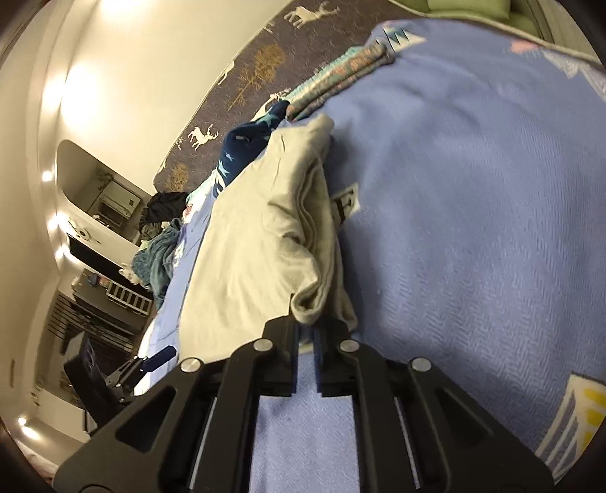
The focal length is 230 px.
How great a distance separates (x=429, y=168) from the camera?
123 millimetres

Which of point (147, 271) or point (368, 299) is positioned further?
point (147, 271)

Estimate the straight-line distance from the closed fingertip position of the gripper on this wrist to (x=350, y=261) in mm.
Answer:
36

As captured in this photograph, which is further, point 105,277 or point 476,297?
point 105,277

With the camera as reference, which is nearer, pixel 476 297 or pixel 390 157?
pixel 476 297

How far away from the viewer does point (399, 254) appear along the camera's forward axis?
112mm

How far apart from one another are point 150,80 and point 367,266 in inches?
71.55

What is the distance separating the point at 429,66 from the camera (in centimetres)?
20.4

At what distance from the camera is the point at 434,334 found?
0.08m

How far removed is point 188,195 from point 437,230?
4.870 feet

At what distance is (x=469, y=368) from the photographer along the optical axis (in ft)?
0.20

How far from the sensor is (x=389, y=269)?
112mm

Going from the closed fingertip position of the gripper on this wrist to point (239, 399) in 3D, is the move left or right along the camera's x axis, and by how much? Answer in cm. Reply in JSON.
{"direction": "left", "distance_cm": 1.9}

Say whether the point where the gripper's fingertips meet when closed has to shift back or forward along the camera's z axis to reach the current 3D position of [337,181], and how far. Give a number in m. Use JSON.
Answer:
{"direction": "forward", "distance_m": 0.057}

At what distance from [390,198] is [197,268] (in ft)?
0.79

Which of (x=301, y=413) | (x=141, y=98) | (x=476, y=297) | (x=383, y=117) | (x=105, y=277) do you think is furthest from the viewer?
(x=105, y=277)

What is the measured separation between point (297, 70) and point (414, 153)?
1016mm

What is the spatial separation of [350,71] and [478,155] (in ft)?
0.98

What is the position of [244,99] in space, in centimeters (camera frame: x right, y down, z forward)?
(-31.2, -74.8, 105.2)

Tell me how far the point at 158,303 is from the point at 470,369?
1428 mm

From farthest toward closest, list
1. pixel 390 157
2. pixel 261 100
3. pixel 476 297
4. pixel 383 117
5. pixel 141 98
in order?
pixel 141 98 > pixel 261 100 > pixel 383 117 > pixel 390 157 > pixel 476 297

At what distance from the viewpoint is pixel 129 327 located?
3.30 meters

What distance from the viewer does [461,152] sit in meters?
0.11

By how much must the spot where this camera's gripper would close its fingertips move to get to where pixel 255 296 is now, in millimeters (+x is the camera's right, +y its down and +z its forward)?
(-37, 6, 40)

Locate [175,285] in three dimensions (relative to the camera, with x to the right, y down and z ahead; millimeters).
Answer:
(-281, 99, 450)

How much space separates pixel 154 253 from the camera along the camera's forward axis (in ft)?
3.51

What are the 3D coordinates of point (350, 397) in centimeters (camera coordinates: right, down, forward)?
(2.2, 7.3, 8.9)
